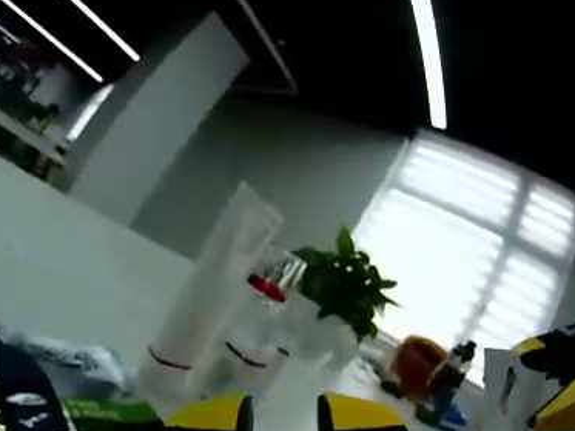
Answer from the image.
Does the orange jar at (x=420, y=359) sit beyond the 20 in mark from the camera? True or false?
True.

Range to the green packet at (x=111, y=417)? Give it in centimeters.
Roughly 15.4 cm.

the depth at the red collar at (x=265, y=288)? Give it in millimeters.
Roughly 312 mm.

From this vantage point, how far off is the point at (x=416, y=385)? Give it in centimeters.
Roughly 91.3 cm.

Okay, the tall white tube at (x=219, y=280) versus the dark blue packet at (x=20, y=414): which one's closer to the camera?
The dark blue packet.

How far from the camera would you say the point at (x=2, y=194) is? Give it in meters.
Roughly 0.387 m.

